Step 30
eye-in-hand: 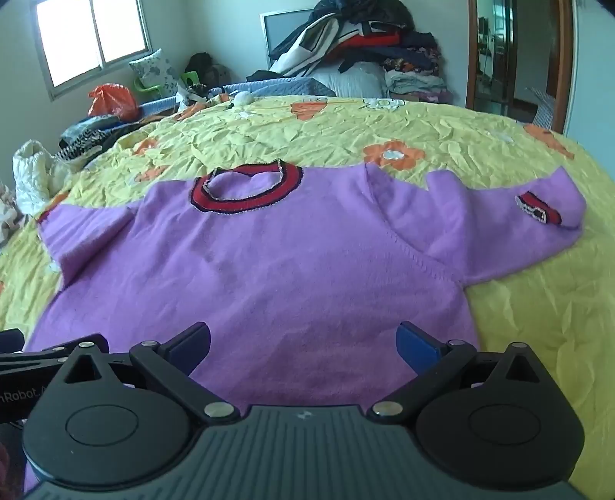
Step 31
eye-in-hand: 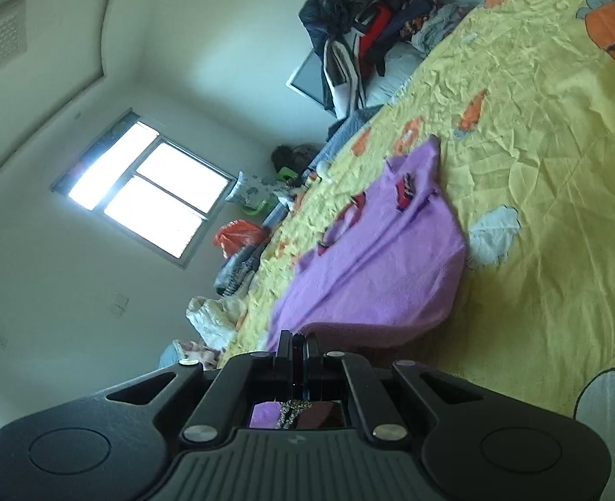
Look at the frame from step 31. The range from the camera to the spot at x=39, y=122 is 1995 mm.
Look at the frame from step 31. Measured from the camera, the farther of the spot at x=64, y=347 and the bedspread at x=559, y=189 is the spot at x=64, y=347.
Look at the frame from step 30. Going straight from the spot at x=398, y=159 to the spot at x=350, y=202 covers 142 mm.
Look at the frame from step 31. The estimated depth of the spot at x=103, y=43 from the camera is 2082 mm.
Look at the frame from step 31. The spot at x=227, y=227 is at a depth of 2091 mm.
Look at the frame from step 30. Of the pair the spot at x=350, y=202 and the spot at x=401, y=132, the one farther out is the spot at x=401, y=132.
